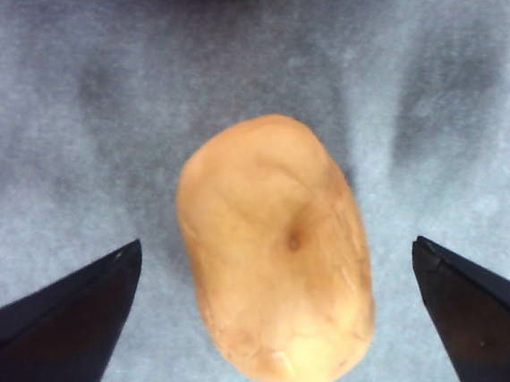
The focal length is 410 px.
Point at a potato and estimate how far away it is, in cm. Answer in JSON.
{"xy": [278, 244], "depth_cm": 11.1}
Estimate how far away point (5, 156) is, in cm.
14.9
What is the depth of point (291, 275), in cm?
11.3
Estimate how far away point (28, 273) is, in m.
0.158
